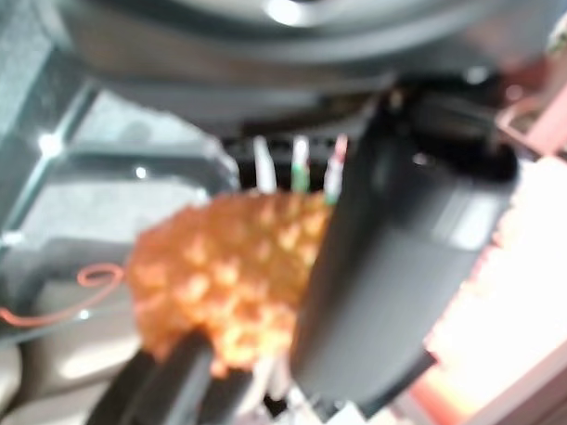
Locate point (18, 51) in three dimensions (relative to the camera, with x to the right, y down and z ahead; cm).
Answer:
(-25.2, -15.3, 28.4)

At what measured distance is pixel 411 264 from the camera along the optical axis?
0.181 ft

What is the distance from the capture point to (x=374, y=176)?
0.05 meters

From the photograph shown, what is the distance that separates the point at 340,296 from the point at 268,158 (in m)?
0.11

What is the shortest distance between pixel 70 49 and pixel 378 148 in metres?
0.06

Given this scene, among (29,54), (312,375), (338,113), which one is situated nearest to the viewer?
(338,113)

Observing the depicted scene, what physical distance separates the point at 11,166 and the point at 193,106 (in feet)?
1.35

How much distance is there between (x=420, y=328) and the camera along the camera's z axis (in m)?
0.07

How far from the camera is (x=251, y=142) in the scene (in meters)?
0.14

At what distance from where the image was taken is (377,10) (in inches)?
1.53

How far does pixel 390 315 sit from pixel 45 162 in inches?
17.56

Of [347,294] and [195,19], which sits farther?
[347,294]

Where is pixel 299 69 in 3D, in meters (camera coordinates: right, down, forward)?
(0.003, -0.024, 0.048)

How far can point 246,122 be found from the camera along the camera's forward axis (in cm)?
7.1

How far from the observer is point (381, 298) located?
0.06m

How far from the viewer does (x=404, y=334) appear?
0.07 metres

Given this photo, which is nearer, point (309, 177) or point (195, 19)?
point (195, 19)

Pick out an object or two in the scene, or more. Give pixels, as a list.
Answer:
- pineapple (224, 271)
